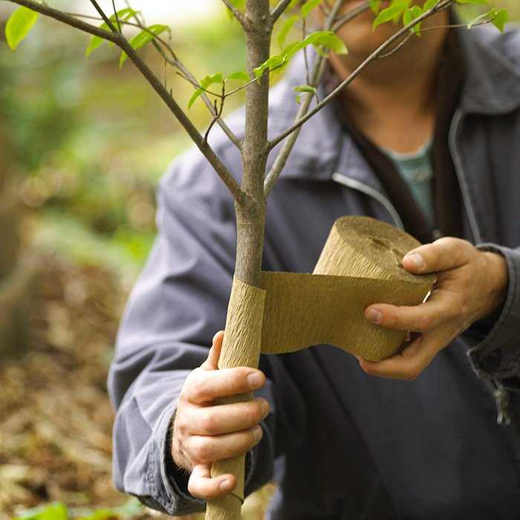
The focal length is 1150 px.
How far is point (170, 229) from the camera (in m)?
1.236
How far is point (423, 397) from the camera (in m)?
1.195
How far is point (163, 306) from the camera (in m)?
1.176
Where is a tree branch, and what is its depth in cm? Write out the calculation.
Pixel: (193, 82)
Endpoints: (128, 3), (241, 148)
Apparent size = √((241 − 128)² + (148 − 3)²) = 184 px
Physical size ≈ 14.0 cm
Depth = focal length × physical size / apparent size = 1150 × 14.0 / 184 = 87.5 cm
